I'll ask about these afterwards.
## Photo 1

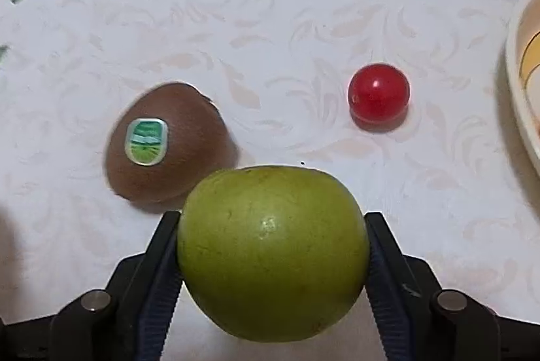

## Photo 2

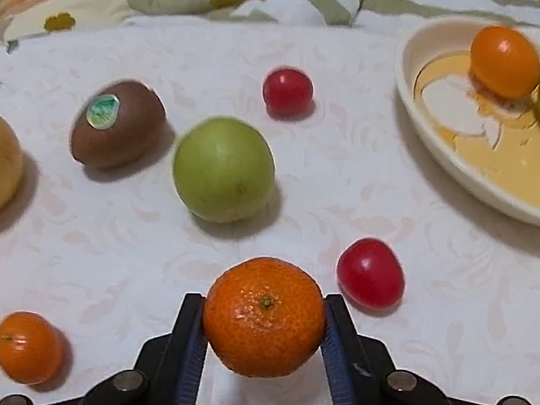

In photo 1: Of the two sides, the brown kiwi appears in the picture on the left.
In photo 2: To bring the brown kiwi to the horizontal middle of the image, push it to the right.
